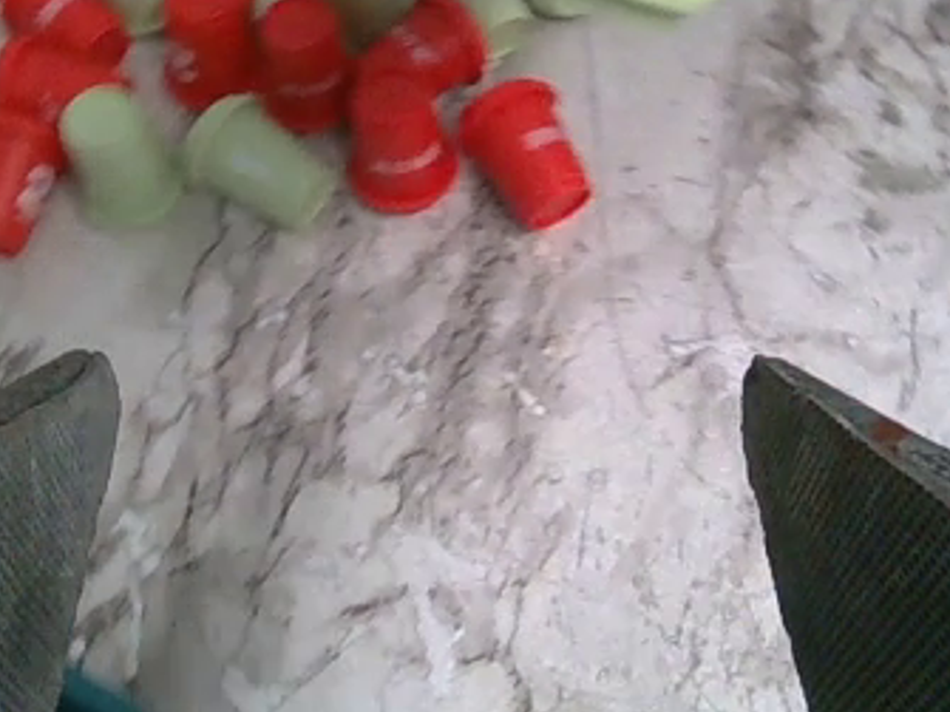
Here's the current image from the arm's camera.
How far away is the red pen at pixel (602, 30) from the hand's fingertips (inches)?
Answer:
Not in view.
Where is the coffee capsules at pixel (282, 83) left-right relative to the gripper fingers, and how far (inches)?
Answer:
1.8 inches to the left.
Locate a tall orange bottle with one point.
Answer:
Not in view.
